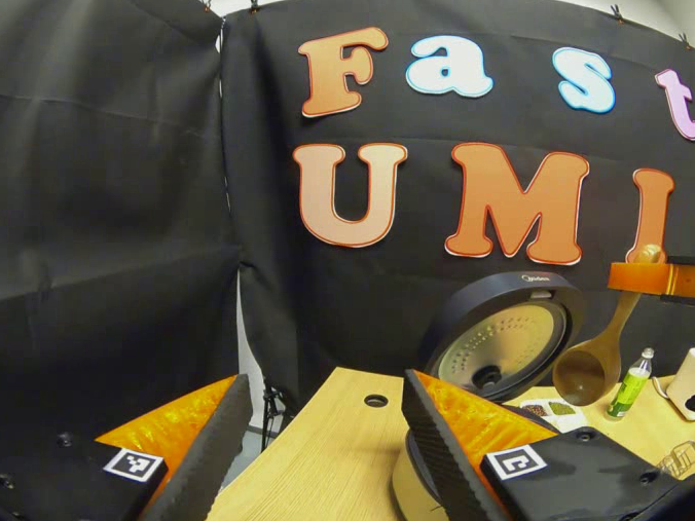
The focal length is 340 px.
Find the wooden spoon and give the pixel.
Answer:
(593, 362)

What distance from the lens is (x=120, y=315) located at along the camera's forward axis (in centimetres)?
58.3

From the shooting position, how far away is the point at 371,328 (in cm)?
95.0

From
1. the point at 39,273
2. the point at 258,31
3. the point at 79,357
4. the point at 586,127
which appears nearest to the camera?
the point at 39,273

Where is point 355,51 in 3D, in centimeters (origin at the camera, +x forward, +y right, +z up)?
(78.8, 3.7, 69.5)

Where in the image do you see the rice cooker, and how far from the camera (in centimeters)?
(506, 348), 39.9 centimeters

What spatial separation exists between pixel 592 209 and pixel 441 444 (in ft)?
2.915

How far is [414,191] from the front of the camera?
2.664 ft

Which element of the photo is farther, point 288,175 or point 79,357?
point 288,175

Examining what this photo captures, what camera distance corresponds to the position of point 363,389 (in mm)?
810

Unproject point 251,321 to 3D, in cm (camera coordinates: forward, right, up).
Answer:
(107.0, -32.4, -23.9)

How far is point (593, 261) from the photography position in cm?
70.5

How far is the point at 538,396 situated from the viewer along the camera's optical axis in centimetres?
69.4

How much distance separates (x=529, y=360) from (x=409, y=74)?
0.831 meters

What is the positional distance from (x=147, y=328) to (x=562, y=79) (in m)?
1.329

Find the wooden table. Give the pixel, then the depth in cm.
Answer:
(320, 482), 44.7 cm

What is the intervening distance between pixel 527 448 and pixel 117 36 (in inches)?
37.80

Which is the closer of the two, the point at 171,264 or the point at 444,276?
the point at 171,264

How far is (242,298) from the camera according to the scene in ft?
3.446

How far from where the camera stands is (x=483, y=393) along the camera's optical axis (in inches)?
16.80
